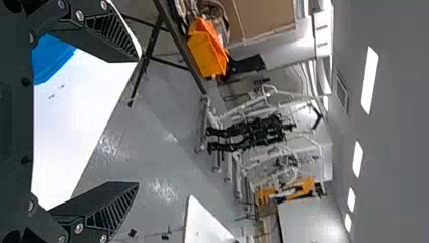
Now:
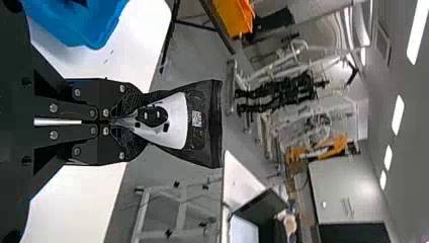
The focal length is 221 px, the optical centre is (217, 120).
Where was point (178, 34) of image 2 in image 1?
[151, 70]
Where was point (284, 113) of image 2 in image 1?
[255, 153]
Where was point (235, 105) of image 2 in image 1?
[206, 143]
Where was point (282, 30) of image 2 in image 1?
[255, 74]
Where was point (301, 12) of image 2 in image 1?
[271, 60]
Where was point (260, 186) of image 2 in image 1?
[225, 235]
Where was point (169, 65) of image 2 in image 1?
[139, 99]
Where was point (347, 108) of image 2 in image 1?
[313, 151]
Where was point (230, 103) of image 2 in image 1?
[201, 140]
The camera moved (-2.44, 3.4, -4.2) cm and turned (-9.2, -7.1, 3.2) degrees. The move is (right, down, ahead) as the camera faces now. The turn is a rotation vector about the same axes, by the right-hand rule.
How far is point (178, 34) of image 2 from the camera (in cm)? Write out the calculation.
In image 1: (151, 70)
Lens distortion: small
Without the rotation = (151, 70) rotated by (9.2, 7.1, -3.2) degrees = (174, 36)
Disparity in x = 174 - 178 = -4 px, too small to triangulate
Depth: about 241.4 cm
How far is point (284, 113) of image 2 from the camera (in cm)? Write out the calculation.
In image 1: (255, 153)
Lens distortion: small
Without the rotation = (255, 153) rotated by (9.2, 7.1, -3.2) degrees = (284, 115)
Disparity in y = 115 - 113 = 2 px, too small to triangulate
Depth: about 532.8 cm
